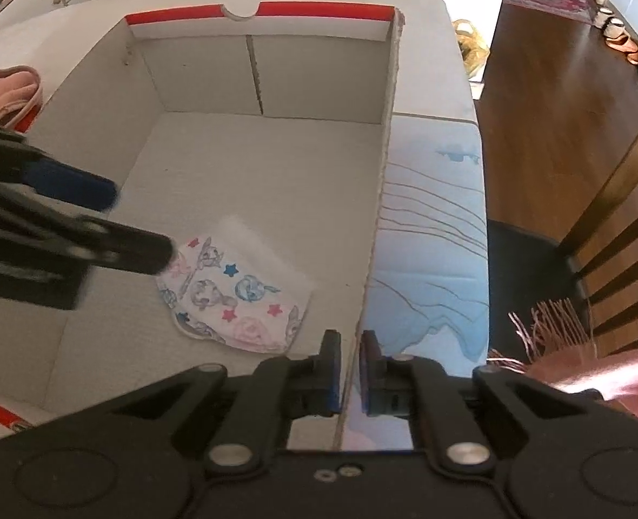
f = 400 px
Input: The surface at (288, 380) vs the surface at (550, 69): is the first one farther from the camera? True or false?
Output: False
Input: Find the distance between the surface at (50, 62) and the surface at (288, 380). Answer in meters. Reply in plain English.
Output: A straight line from the surface at (50, 62) to the surface at (288, 380) would be 0.591 m long.
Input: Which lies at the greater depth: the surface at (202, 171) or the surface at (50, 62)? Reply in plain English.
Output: Of the surface at (202, 171) and the surface at (50, 62), the one farther from the camera is the surface at (50, 62).
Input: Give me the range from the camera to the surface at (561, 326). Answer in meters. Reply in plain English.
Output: Looking through the camera, the surface at (561, 326) is about 0.512 m away.
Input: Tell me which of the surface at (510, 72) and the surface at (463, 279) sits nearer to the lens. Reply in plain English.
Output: When the surface at (510, 72) and the surface at (463, 279) are compared by distance to the camera, the closer is the surface at (463, 279).
